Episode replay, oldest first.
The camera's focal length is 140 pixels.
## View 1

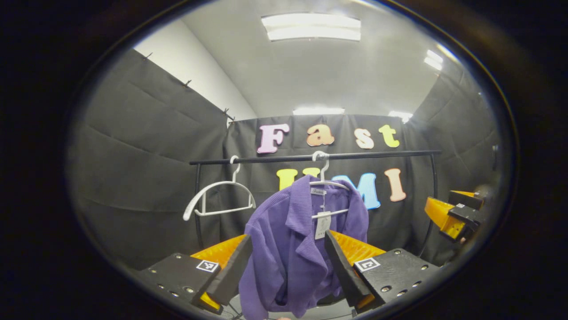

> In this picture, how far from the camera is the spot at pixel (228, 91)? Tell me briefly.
I'd say 1.734 meters.
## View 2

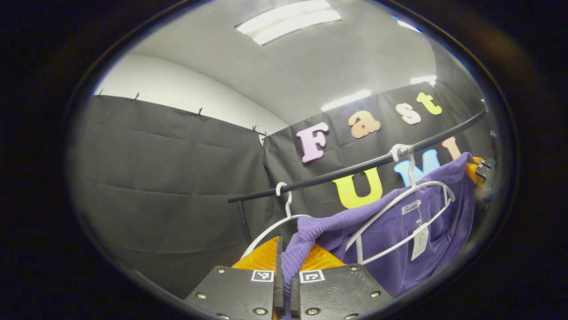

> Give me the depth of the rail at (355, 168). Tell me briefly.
Maybe 0.235 meters.
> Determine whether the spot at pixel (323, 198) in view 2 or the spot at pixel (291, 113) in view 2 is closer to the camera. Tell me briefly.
The spot at pixel (323, 198) in view 2 is nearer.
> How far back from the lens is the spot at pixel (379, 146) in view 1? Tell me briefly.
Close to 1.015 meters.
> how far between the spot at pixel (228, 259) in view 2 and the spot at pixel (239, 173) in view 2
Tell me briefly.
Just about 0.653 meters.
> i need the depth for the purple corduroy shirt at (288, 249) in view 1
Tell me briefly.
Looks like 0.258 meters.
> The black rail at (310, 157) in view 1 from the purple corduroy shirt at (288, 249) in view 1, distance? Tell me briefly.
Roughly 0.271 meters.
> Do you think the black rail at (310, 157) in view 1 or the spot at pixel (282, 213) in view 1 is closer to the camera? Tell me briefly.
The spot at pixel (282, 213) in view 1 is closer to the camera.
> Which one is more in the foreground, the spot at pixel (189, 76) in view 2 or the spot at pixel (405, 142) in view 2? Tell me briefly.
I'd say the spot at pixel (405, 142) in view 2.
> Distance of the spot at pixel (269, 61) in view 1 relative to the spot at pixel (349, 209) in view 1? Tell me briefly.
2.060 meters
